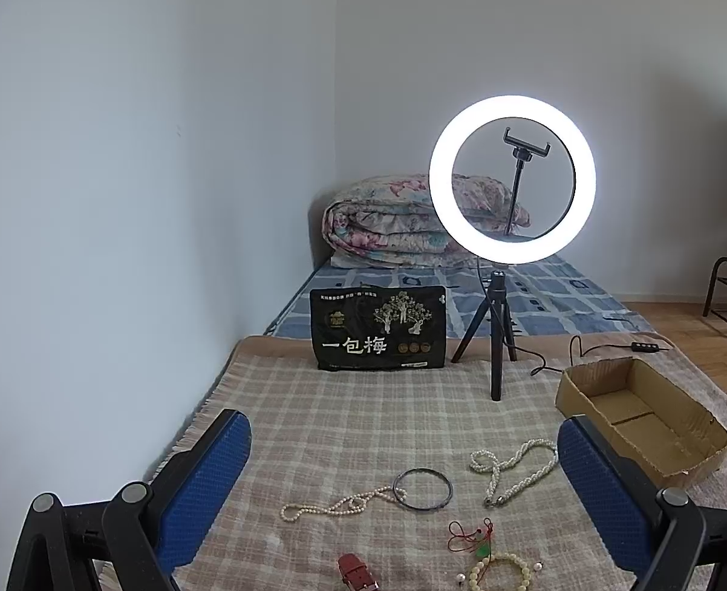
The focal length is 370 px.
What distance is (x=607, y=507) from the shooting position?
0.06m

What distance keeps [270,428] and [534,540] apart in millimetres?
378

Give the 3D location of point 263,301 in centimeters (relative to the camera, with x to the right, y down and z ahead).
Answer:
(-24.4, 1.3, 88.4)

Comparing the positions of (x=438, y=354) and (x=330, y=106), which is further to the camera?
(x=330, y=106)

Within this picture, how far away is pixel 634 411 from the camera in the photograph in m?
0.45

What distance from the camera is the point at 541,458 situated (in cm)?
41.1

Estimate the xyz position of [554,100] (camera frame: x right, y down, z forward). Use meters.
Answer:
(0.890, -0.956, 1.445)

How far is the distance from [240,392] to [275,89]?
0.74 m

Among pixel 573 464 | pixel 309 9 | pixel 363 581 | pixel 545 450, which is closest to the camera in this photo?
pixel 573 464

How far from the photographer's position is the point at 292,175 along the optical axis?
41.93 inches

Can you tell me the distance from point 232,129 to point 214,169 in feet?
0.37

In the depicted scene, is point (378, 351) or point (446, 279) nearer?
point (378, 351)

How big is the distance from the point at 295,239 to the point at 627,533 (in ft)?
3.69

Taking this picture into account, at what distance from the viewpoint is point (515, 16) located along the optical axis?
1314 mm

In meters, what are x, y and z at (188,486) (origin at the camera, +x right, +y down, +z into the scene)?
(-0.043, 0.044, 0.073)

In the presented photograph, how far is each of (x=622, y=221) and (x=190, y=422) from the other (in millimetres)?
2041

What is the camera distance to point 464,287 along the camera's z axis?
1109 mm

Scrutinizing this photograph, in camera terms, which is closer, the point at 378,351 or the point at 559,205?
the point at 378,351

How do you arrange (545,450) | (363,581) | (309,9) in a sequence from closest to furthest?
(363,581)
(545,450)
(309,9)

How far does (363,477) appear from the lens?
0.41 meters

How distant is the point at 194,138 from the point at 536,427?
0.69 m

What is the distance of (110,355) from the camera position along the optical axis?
0.37 m

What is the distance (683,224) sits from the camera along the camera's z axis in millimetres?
1513
